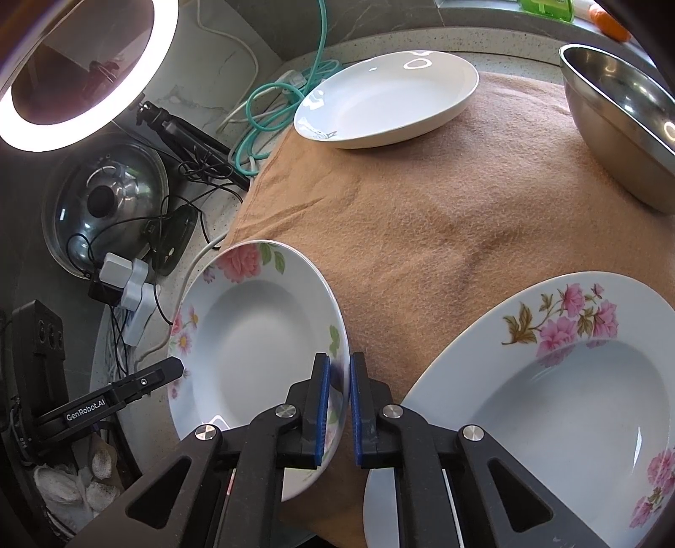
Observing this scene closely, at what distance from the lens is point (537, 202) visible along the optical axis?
11.7cm

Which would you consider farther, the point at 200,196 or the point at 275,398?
the point at 200,196

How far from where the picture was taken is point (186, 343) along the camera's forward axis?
19.7 centimetres

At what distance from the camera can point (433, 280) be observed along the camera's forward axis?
139mm

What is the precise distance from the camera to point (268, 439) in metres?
0.07

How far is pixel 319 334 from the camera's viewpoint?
14.5 centimetres

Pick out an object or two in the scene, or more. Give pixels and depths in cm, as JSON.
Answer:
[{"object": "floral plate", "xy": [253, 337], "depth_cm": 18.4}, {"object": "cloth", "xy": [421, 228], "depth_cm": 15.1}]

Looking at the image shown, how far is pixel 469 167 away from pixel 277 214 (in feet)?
0.52

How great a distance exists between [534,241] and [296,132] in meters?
0.25

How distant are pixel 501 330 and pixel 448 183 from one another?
10.3 centimetres

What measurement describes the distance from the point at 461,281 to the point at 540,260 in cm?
5.0

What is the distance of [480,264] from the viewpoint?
12.9 centimetres

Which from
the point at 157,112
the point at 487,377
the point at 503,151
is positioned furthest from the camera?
the point at 157,112

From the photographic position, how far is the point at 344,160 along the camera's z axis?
0.655 feet

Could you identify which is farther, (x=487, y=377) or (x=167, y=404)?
(x=167, y=404)

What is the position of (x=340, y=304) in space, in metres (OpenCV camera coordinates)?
(0.001, 0.007, 0.163)

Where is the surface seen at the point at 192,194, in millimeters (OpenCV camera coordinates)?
(-281, -190, 418)

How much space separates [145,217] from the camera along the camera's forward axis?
0.41 metres
